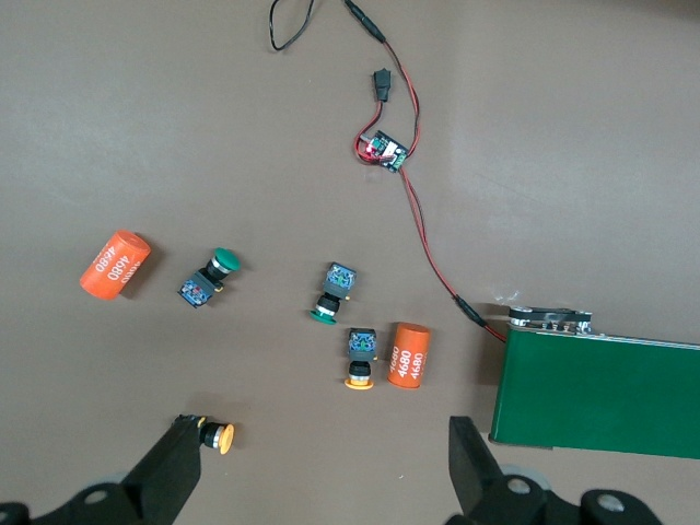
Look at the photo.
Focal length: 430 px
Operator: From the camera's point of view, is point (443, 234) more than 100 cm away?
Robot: No.
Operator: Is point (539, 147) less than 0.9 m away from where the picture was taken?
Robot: Yes.
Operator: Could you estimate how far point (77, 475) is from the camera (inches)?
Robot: 23.4 in.
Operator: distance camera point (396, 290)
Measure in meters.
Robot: 0.583 m.
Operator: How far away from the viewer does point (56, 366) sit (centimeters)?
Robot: 57.5 cm.
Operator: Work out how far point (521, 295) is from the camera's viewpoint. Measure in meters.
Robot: 0.591 m.
